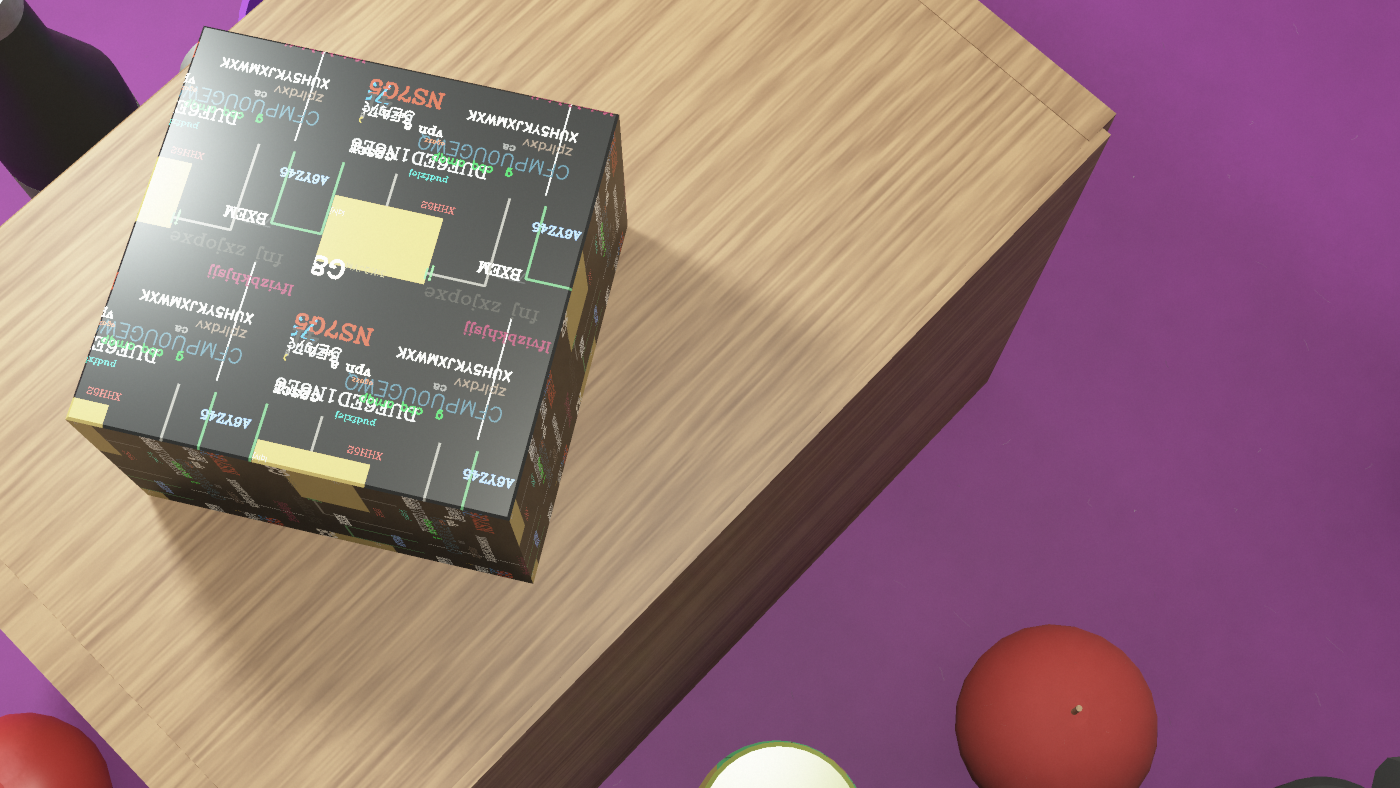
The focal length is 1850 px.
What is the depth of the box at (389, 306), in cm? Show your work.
Physical size ≈ 14.1 cm
Edges: (126, 245), (593, 353)
Size in pixels = √((593 - 126)² + (353 - 245)²) = 479 px
Distance from the camera = focal length × physical size / size in pixels = 1850 × 14.1 / 479 = 54.5 cm
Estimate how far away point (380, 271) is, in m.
0.510
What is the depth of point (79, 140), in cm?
73.9
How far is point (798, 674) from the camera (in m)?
0.824
